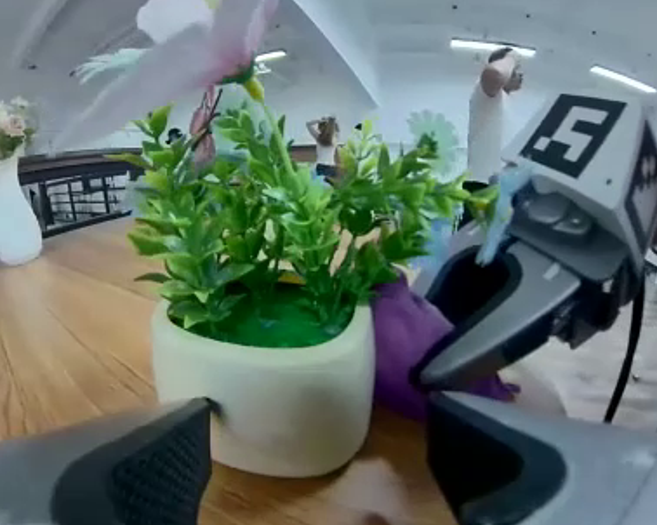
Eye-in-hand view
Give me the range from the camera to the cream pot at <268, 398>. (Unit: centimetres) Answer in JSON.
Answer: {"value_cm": 9}
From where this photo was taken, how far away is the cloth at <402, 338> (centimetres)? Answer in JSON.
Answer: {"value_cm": 13}
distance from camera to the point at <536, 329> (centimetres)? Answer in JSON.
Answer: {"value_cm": 11}
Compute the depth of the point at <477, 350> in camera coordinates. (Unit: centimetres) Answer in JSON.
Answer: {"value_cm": 12}
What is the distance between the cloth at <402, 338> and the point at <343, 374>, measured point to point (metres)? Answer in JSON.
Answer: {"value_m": 0.05}
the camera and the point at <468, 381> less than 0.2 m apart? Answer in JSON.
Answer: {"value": true}
